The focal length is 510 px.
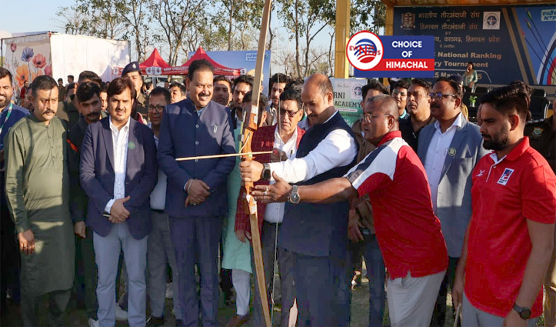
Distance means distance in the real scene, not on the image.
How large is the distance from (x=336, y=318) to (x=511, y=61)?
16.6m

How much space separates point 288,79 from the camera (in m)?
5.37

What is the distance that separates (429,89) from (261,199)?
2.36 m

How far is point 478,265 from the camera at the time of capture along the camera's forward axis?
245 cm

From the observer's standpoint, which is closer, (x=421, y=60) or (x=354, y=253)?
(x=354, y=253)

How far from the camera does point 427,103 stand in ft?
13.8

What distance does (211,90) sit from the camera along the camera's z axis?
155 inches

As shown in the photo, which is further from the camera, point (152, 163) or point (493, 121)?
point (152, 163)

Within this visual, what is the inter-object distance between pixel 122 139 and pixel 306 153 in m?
1.61

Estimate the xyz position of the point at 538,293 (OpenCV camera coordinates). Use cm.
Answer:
(116, 58, 225)

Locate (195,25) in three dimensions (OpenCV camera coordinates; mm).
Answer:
(-5321, -8901, 32719)

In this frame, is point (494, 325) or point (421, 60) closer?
point (494, 325)

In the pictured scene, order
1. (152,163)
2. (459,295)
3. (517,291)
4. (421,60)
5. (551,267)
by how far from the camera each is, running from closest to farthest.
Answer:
1. (517,291)
2. (459,295)
3. (551,267)
4. (152,163)
5. (421,60)

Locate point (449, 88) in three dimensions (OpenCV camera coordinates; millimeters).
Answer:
(1266, -557, 3736)

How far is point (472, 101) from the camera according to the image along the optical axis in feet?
39.5

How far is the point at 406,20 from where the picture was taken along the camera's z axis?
1755 cm

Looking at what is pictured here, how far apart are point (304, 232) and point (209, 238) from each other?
1156mm

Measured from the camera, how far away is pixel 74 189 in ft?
13.0

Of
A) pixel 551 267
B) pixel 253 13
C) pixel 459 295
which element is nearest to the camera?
pixel 459 295

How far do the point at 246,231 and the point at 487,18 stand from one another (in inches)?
633

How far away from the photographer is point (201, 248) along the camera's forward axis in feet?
12.6

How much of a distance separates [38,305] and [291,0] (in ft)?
49.5

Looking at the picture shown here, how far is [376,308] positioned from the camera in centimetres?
379
